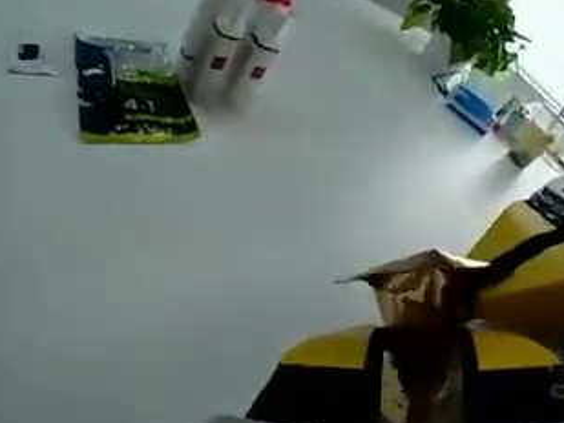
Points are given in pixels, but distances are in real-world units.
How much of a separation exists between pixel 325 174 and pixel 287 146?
50 mm

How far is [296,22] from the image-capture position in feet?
2.31

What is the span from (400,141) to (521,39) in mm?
800

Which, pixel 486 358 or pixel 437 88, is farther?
pixel 437 88

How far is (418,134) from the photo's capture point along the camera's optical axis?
637mm

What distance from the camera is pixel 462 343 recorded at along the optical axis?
0.09m

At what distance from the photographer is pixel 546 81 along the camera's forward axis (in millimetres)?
1868

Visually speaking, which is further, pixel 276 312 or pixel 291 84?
pixel 291 84

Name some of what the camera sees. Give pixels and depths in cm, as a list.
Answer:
- potted green plant (470,22): 93.5 cm

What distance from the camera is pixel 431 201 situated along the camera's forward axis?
1.592 feet

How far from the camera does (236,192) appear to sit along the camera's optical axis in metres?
0.33

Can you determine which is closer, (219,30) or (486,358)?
(486,358)

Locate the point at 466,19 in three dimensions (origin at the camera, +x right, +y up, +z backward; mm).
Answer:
(518, 569, -936)

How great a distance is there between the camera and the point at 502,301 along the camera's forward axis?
0.10 metres

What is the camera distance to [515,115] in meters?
0.95

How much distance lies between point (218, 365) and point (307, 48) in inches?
22.46

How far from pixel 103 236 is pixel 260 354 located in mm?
123

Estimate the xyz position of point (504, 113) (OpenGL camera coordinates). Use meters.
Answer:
(0.644, 0.281, -0.964)
